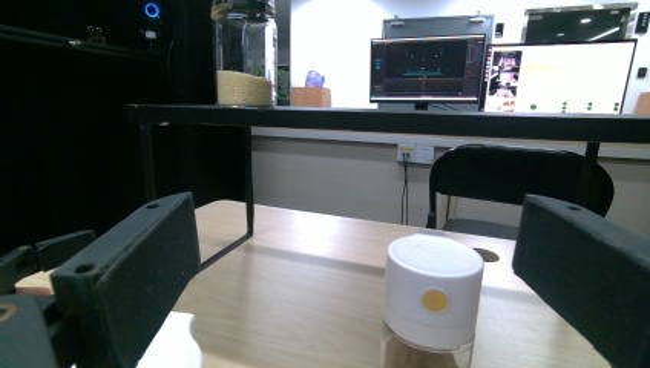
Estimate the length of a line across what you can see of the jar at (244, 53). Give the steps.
True size ≈ 5.5 cm
Opposite edges: (215, 53), (276, 53)
Apparent size = 276 - 215 = 61 px
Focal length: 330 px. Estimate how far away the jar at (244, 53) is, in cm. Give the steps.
Depth = focal length × true size / apparent size = 330 × 5.5 / 61 = 29.8 cm
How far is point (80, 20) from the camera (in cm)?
122.6
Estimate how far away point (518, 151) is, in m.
0.833
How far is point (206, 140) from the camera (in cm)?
151.9
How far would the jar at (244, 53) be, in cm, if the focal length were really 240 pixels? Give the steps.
Depth = focal length × true size / apparent size = 240 × 5.5 / 61 = 21.6 cm
